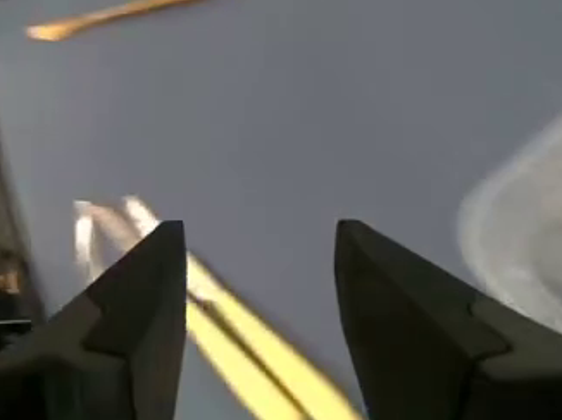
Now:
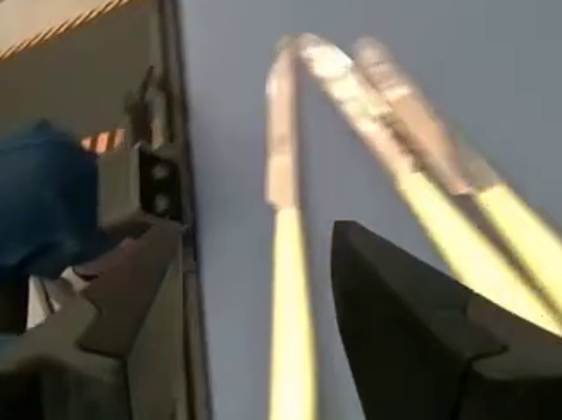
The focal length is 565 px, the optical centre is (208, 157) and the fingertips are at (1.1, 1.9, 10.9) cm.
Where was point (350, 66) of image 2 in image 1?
[121, 221]
